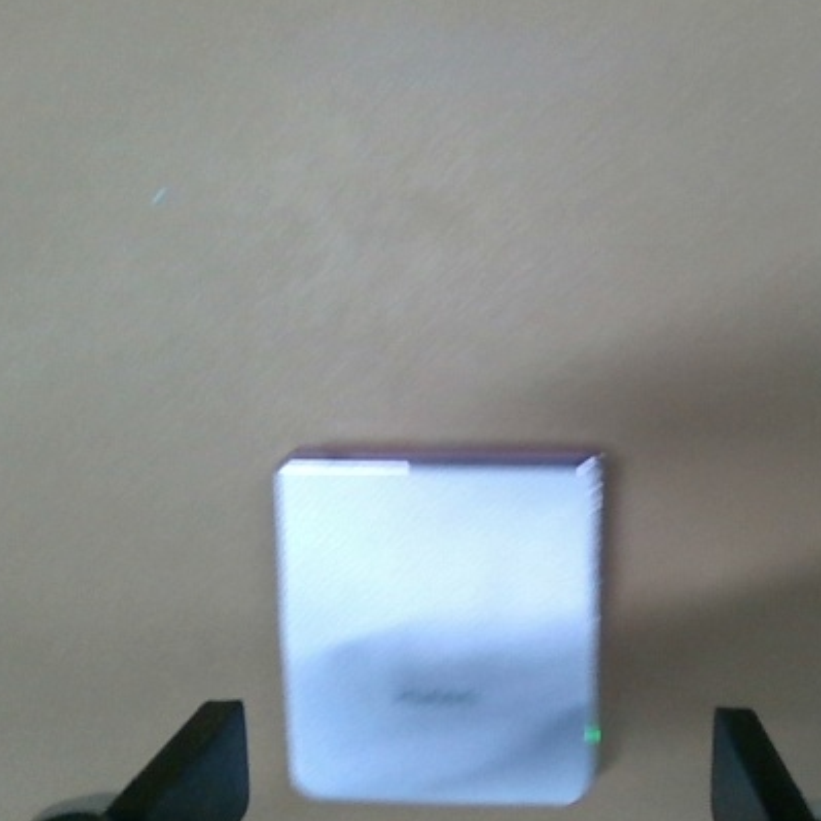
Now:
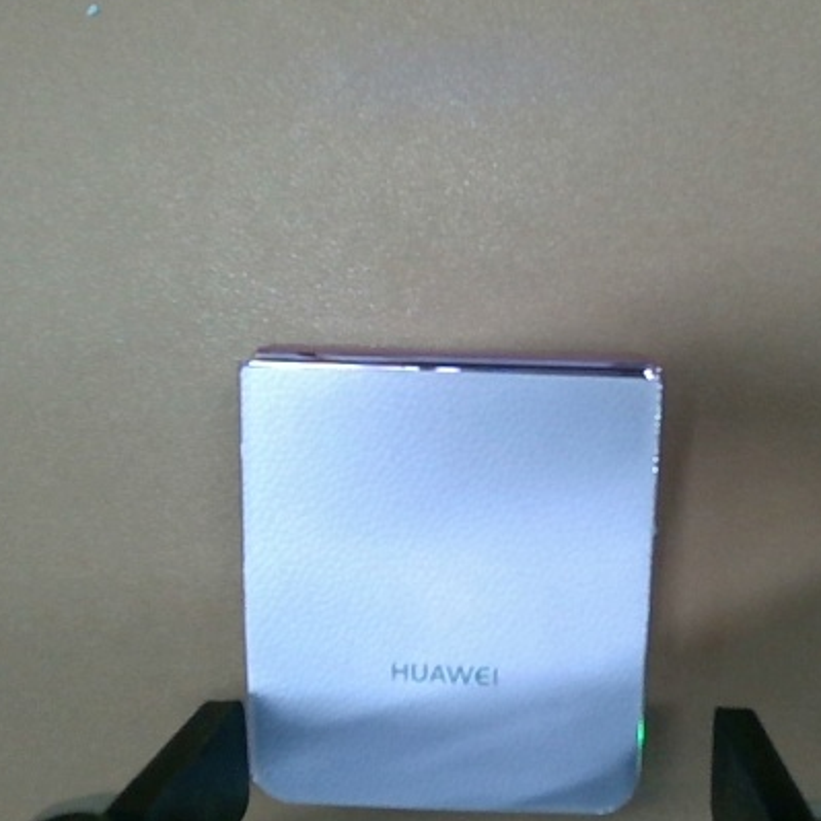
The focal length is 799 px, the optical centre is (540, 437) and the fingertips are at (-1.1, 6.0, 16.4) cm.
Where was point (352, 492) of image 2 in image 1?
[363, 562]
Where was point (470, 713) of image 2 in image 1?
[458, 727]
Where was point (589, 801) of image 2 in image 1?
[555, 794]
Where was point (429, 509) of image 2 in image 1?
[420, 573]
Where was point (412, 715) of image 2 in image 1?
[413, 730]
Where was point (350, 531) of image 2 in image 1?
[363, 591]
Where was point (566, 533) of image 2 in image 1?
[526, 590]
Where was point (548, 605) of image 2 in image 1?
[514, 645]
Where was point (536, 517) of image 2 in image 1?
[502, 578]
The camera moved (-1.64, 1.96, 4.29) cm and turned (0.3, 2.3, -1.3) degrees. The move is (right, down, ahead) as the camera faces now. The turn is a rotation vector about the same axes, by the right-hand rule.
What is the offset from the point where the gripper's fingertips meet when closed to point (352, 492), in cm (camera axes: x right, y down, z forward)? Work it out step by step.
Same point in image 1: (363, 562)
Lens distortion: small
Corrected for the turn = (363, 562) rotated by (-0.3, -2.3, 1.3) degrees = (326, 563)
Parallax in y = 563 - 492 = 71 px
Pixels from centre = 563 - 437 = 126 px
Depth = (focal length * move down - pixels from centre * move ahead) / parallax = (799 * 1.96 - 126 * 4.29) / 71 = (1566.04 - 540.54) / 71 = 1025.5 / 71 = 14.4 cm
Right of the camera = (x - centre x) * depth / focal length = (352 - 540) * 14.4 / 799 = -3.4 cm
Down from the camera = (y - centre y) * depth / focal length = (492 - 437) * 14.4 / 799 = 1.0 cm
From the fingertips = (right, down, depth) - fingertips = (-3.4, 1.0, 14.4) - (-1.1, 6.0, 16.4) = (-2.3, -5.0, -2.0) cm
If I closed now, would that point be between the fingertips? no
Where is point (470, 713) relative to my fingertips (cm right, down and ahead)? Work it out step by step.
Same point in image 1: (458, 727)
Lens distortion: small
Corrected for the turn = (458, 727) rotated by (-0.3, -2.3, 1.3) degrees = (419, 731)
Parallax in x = 419 - 470 = -51 px
Pixels from centre = 419 - 540 = -121 px
Depth = (focal length * move right - pixels from centre * move ahead) / parallax = (799 * (-1.64) - (-121) * 4.29) / (-51) = (-1310.36 - (-519.09)) / (-51) = -791.27 / (-51) = 15.5 cm
Right of the camera = (x - centre x) * depth / focal length = (470 - 540) * 15.5 / 799 = -1.4 cm
Down from the camera = (y - centre y) * depth / focal length = (713 - 437) * 15.5 / 799 = 5.4 cm
From the fingertips = (right, down, depth) - fingertips = (-1.4, 5.4, 15.5) - (-1.1, 6.0, 16.4) = (-0.3, -0.6, -0.9) cm
If I closed now, would that point be between the fingertips? yes
